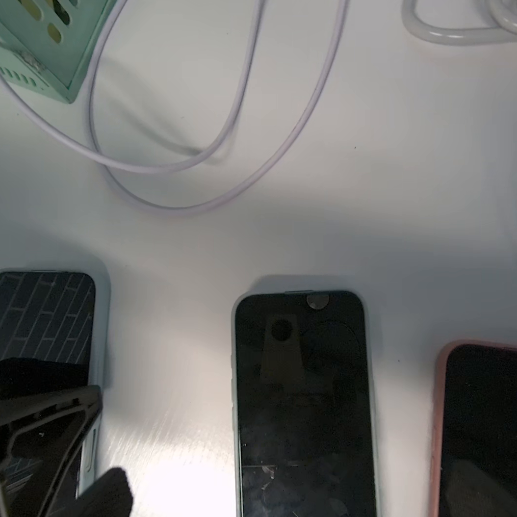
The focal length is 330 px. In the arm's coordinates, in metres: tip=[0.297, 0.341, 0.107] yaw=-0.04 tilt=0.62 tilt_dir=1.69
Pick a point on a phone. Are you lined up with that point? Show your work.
Phone: pixel (304, 399)
Where the gripper would land if lowered straight down: (298, 411)
Gap right in the image: about 0.003 m
Gap up in the image: about 0.006 m
Image right, in the arm's axes = (cos(yaw), sin(yaw)) = (cos(-0.04), sin(-0.04)) = (0.999, -0.040)
Image up, in the arm's axes = (-sin(yaw), cos(yaw)) = (0.040, 0.999)
Move = gap right * image right + gap up * image up = 0.003 * (0.999, -0.040) + 0.006 * (0.040, 0.999) = (0.003, 0.006) m
Target = tip + move = (0.297, 0.341) + (0.003, 0.006) = (0.300, 0.347) m
Distance to move = sqrt(0.003^2 + 0.006^2) = 0.007 m
Lined up (within 0.02 m)? 0.007 < 0.02, so yes
